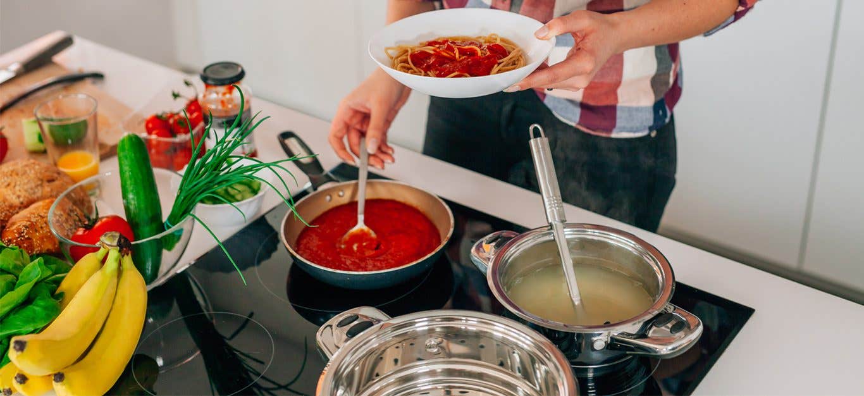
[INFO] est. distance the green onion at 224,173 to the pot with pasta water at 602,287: 0.51 metres
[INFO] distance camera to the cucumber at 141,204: 1.47 metres
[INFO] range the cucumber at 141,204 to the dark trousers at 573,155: 0.73 metres
